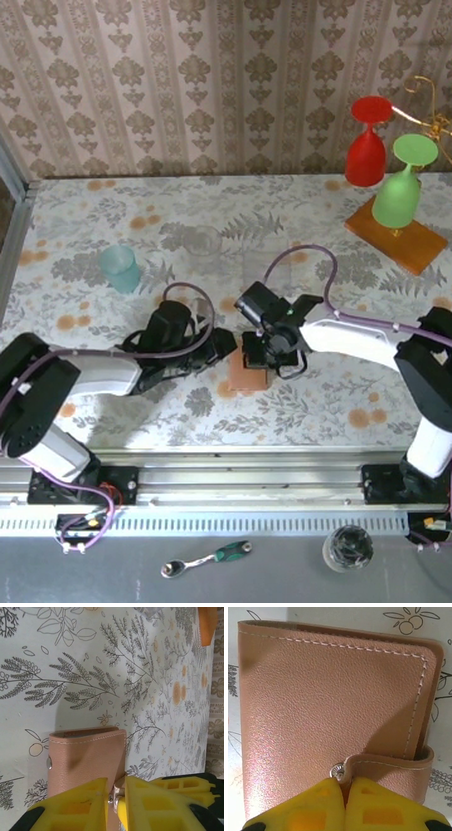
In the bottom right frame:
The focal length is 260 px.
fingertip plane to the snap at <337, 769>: 0.3 inches
